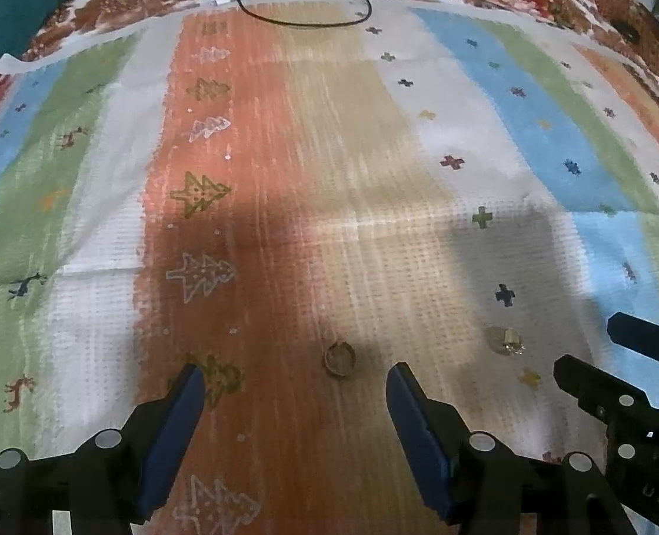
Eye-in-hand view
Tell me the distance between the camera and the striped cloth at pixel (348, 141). It's roughly 26.9 cm from the lens.
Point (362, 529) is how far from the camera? The depth is 14.6 cm.
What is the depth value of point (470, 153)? The depth is 27.2 cm.
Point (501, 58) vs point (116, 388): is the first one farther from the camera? Yes.
